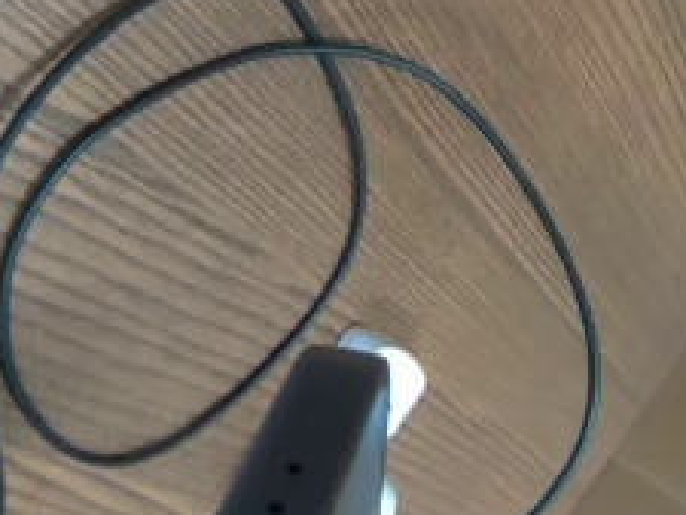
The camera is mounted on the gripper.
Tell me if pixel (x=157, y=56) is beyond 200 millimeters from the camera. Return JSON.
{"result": true}

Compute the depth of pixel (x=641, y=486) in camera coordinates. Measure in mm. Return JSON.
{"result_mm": 813}

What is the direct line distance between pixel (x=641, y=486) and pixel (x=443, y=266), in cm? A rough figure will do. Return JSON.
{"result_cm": 37}

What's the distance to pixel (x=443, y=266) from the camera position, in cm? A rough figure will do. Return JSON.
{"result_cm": 54}

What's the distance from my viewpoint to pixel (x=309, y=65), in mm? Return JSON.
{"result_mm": 408}

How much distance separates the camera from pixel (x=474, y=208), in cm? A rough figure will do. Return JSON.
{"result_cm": 54}

